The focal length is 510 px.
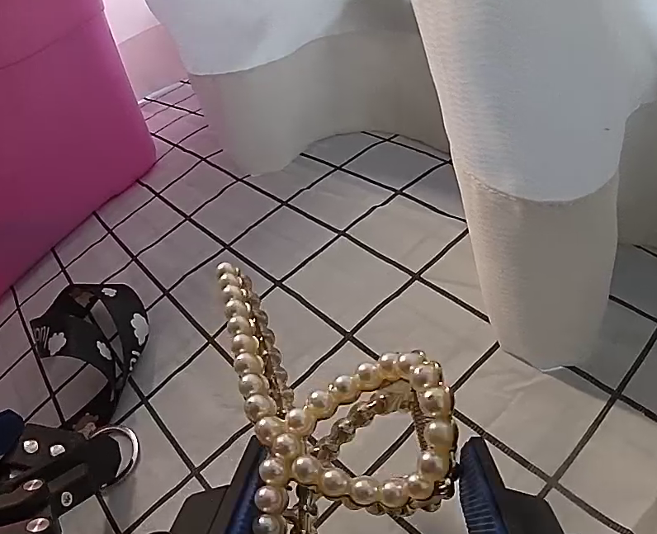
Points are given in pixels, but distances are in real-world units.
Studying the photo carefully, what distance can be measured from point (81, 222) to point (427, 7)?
28.6 centimetres

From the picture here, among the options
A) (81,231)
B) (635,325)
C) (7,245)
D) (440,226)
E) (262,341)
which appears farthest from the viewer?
(81,231)

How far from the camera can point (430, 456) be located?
0.095m

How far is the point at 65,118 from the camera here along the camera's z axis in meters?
0.282

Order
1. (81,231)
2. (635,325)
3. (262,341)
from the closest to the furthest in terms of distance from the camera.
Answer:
(262,341) < (635,325) < (81,231)

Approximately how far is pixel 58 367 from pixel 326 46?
226 millimetres

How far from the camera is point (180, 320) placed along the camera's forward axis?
8.99 inches

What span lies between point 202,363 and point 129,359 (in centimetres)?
3.7

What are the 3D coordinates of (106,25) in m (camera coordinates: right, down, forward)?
(-0.142, -0.157, 0.277)

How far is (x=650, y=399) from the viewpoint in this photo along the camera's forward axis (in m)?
0.142

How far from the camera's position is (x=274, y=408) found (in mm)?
113

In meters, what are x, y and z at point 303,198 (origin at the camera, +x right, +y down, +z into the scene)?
(-0.014, -0.037, 0.273)

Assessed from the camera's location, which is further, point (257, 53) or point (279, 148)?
point (279, 148)

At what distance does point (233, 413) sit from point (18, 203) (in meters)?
0.214

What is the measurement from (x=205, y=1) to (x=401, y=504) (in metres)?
0.255

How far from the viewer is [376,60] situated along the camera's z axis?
27.6 centimetres

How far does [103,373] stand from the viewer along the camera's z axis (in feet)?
0.660

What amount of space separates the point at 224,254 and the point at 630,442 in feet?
0.657

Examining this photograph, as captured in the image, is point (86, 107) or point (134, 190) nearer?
point (86, 107)

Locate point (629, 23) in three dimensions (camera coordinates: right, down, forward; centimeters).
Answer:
(9.7, -8.6, 13.5)

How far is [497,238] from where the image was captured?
0.142 metres

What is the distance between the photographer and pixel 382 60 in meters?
0.274

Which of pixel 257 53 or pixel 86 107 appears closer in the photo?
pixel 257 53
